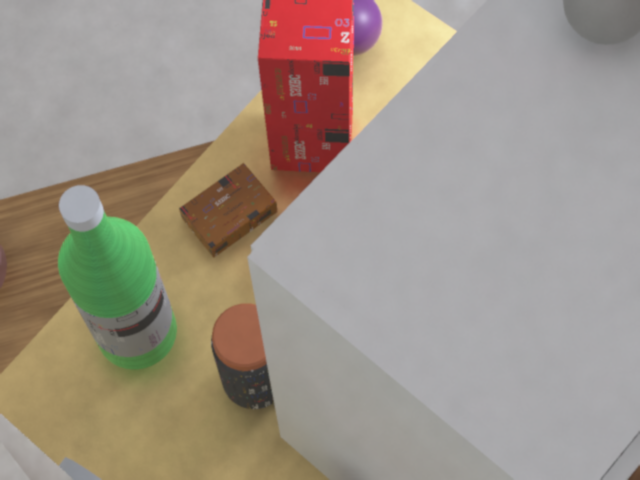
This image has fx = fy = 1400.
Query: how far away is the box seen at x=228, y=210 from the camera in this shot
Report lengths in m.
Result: 1.33
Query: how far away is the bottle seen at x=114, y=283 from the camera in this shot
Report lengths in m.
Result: 1.12
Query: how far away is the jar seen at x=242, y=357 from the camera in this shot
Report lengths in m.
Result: 1.16
